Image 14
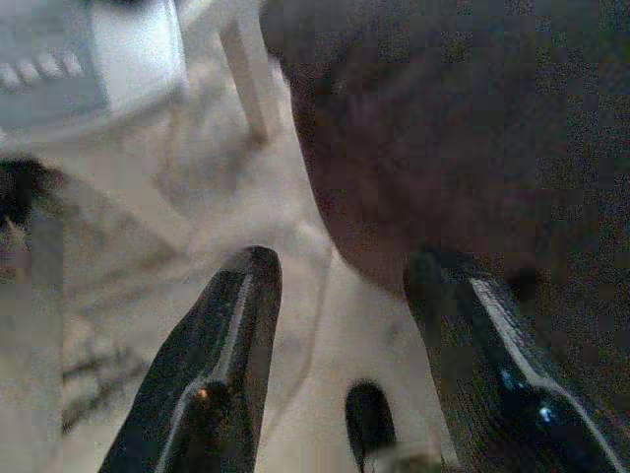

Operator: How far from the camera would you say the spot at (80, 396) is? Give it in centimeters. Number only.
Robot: 67.3
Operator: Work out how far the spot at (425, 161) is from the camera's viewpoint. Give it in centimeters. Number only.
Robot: 18.8
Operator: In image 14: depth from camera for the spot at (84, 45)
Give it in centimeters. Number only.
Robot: 36.6
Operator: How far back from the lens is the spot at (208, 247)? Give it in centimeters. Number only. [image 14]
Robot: 74.1
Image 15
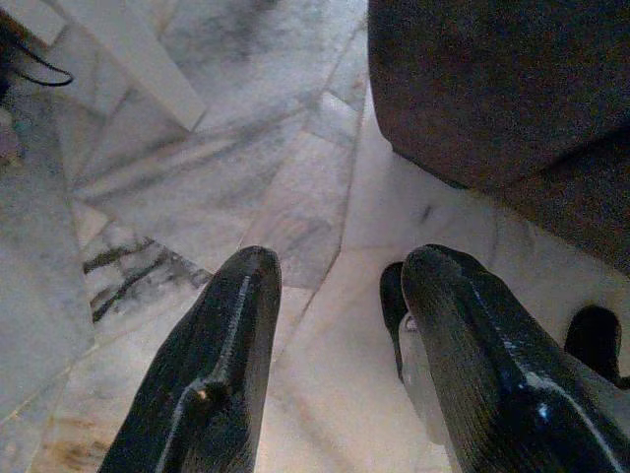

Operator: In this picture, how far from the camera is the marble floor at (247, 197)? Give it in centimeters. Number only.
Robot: 65.4
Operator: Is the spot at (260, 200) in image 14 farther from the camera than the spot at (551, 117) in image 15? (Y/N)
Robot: Y
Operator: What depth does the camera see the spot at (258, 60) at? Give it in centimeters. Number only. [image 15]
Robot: 67.2
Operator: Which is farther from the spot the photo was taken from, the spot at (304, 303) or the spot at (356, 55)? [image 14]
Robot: spot at (304, 303)
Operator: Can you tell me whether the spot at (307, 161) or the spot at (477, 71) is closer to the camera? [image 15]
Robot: spot at (477, 71)
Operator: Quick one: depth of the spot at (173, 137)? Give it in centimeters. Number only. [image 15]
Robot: 66.8
